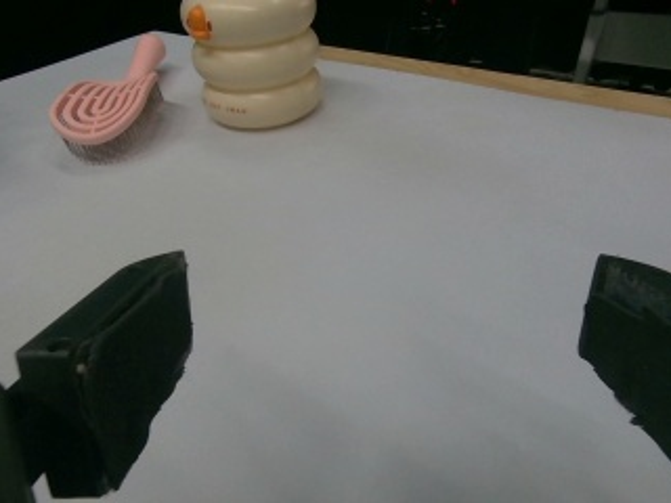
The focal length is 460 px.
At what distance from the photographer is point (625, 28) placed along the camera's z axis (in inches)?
54.69

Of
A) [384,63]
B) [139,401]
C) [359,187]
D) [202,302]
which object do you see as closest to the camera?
[139,401]

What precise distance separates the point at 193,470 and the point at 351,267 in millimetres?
119

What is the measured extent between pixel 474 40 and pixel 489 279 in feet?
6.35

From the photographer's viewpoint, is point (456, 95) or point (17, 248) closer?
point (17, 248)

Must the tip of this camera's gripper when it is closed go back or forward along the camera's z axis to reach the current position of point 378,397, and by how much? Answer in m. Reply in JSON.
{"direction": "forward", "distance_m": 0.068}

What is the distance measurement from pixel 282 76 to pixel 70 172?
0.573 ft

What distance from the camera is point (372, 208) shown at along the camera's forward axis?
27.8 cm

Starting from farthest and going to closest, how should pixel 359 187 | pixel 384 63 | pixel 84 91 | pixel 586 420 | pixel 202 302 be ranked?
pixel 384 63 → pixel 84 91 → pixel 359 187 → pixel 202 302 → pixel 586 420

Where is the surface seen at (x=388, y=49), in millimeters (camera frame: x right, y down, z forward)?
(186, -698, 1566)

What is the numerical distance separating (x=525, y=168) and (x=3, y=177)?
0.38 metres

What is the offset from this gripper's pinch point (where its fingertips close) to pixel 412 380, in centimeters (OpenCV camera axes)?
(2.1, 4.6, 7.2)

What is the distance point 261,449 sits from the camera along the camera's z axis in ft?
0.55

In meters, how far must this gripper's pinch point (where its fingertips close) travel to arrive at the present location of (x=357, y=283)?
0.12

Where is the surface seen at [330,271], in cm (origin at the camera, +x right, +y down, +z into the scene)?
(-0.3, 1.0, 23.8)

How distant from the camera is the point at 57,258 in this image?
26.1 cm

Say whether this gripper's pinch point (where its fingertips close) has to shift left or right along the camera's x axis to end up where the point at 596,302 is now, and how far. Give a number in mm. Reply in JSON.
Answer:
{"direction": "right", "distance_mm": 38}

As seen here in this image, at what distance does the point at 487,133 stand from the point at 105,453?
0.34m

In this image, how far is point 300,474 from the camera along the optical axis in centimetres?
15.9

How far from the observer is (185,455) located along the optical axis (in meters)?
0.17

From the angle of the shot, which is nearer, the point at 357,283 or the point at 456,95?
the point at 357,283

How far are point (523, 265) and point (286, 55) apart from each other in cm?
22.9

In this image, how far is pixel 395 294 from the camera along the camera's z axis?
0.22 meters

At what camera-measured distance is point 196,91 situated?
45.4 centimetres

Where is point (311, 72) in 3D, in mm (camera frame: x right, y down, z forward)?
(-19, -146, 370)

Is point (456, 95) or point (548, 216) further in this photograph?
point (456, 95)

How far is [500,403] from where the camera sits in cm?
17.4
